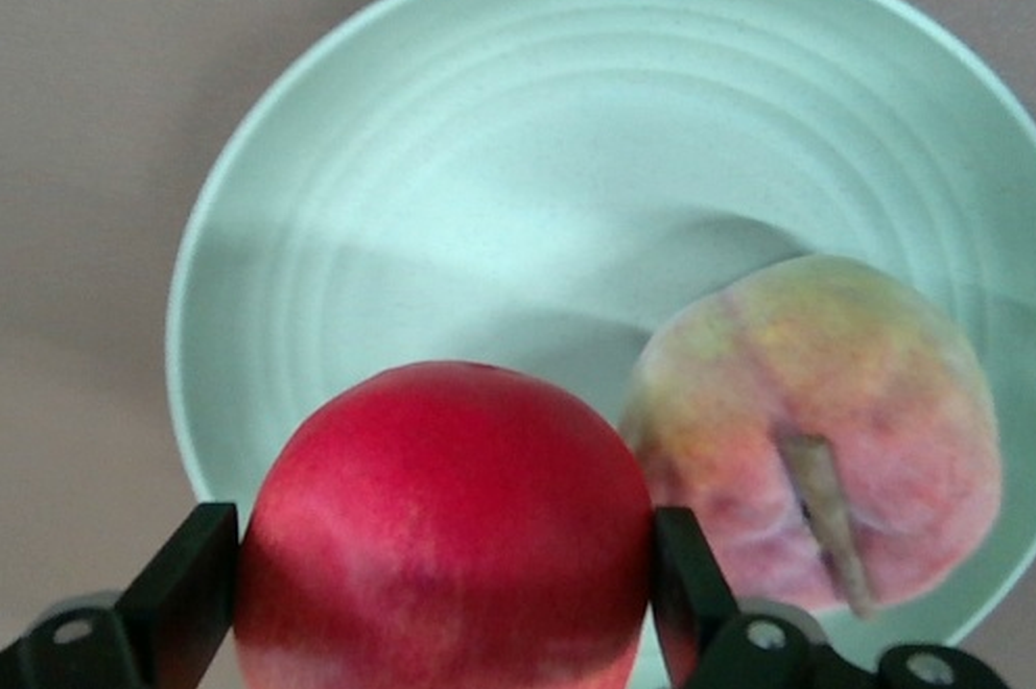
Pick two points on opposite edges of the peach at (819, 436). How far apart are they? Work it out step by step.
Real size ≈ 7.6 cm
Opposite edges: (747, 278), (894, 602)
Apparent size = √((894 - 747)² + (602 - 278)²) = 356 px
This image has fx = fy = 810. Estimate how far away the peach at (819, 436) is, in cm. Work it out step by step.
Distance from the camera = focal length × real size / apparent size = 810 × 7.6 / 356 = 17.3 cm
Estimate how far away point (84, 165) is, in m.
0.218
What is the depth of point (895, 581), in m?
0.170
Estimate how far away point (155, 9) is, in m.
0.203
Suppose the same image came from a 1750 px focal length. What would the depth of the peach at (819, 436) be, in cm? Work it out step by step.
Distance from the camera = focal length × real size / apparent size = 1750 × 7.6 / 356 = 37.4 cm
